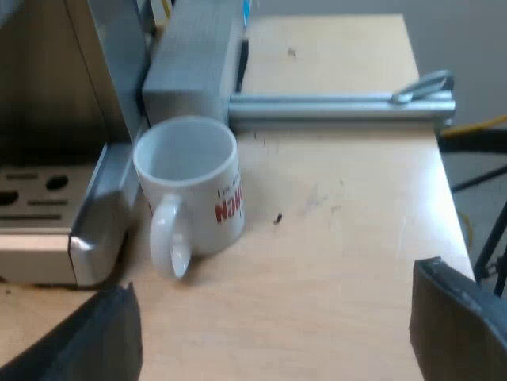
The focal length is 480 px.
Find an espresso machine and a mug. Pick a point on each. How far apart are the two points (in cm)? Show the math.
Espresso machine: at (74, 57), depth ≈ 39.9 cm
Mug: at (185, 156), depth ≈ 43.3 cm
Gap across the image ≈ 11.5 cm
Depth gap = 43.3 − 39.9 = 3.4 cm
Distance = √(gap across the image² + depth gap²) = √(11.5² + 3.4²) = 12.0 cm
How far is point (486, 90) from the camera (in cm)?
144.2
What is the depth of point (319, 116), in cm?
52.9
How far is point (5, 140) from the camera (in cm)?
45.9
